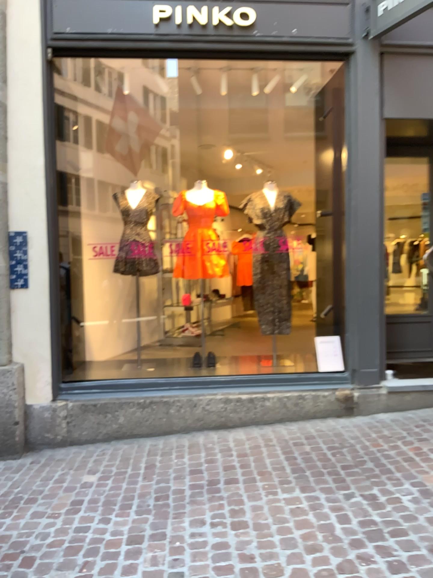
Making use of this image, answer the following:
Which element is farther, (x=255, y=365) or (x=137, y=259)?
(x=255, y=365)

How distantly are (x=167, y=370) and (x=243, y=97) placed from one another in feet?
8.59

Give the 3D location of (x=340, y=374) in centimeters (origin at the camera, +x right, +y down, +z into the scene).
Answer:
(107, 76, 420)

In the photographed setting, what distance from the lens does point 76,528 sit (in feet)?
8.62

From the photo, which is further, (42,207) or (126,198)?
(126,198)

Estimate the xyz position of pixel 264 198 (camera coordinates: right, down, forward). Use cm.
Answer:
(43, -83, 452)

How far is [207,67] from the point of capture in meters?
4.22

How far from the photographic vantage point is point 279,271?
451cm

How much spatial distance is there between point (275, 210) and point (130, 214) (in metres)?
1.33

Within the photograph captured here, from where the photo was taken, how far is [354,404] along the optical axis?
409cm

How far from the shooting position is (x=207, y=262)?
172 inches

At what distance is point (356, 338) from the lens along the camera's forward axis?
4.16m

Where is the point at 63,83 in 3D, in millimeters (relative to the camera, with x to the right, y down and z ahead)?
(-1303, -1720, 4086)

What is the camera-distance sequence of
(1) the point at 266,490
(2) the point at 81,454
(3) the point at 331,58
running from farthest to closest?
1. (3) the point at 331,58
2. (2) the point at 81,454
3. (1) the point at 266,490

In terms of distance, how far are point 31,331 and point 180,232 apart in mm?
1523

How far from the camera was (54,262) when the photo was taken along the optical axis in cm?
397

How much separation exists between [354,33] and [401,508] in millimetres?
3582

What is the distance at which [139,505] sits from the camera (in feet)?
9.25

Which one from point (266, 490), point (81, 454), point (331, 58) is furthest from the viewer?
point (331, 58)

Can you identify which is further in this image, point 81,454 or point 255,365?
point 255,365

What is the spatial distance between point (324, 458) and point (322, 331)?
4.88 feet

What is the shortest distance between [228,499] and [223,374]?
4.74 ft

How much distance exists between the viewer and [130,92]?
4.30m
